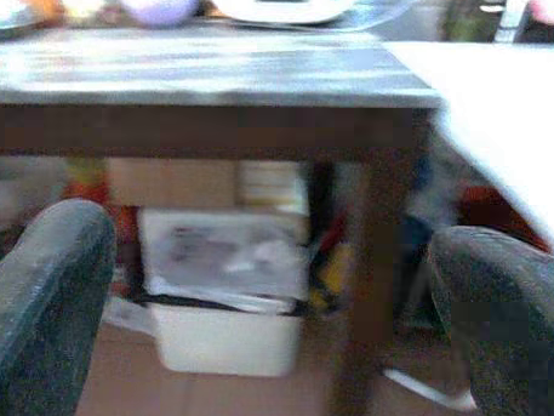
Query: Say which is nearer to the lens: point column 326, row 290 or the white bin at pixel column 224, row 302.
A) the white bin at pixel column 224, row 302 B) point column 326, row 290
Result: A
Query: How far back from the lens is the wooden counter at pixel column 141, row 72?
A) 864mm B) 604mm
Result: B
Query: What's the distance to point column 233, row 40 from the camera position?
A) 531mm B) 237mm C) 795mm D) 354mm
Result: C
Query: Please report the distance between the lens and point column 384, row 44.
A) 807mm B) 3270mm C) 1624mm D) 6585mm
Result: A
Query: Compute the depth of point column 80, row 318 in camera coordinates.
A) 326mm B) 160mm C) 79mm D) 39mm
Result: C
